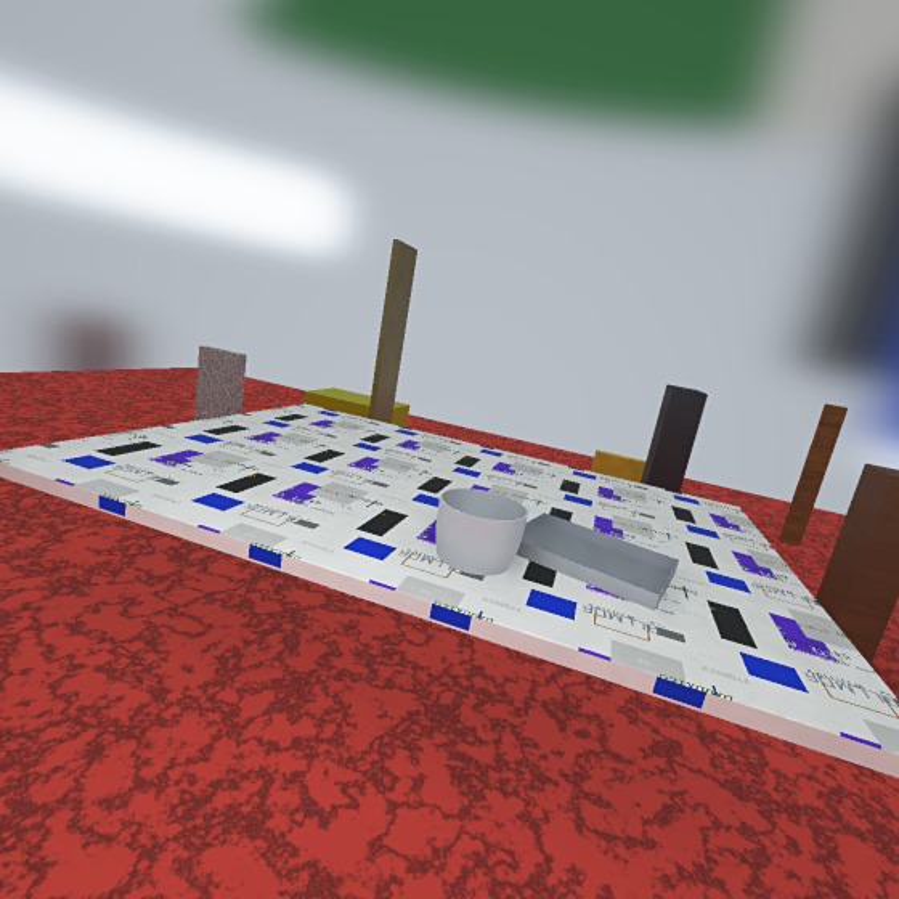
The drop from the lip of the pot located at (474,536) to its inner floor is 9.1 centimeters.
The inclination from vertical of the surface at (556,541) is 89 degrees.
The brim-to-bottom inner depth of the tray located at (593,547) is 2.4 centimeters.
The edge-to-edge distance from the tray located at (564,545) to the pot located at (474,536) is 0.9 centimeters.
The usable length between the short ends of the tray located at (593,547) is 25.7 centimeters.
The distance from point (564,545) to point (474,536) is 27.2 centimeters.
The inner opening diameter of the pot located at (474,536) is 13.6 centimeters.
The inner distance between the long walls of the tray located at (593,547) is 18.3 centimeters.
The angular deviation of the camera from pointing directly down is 77 degrees.
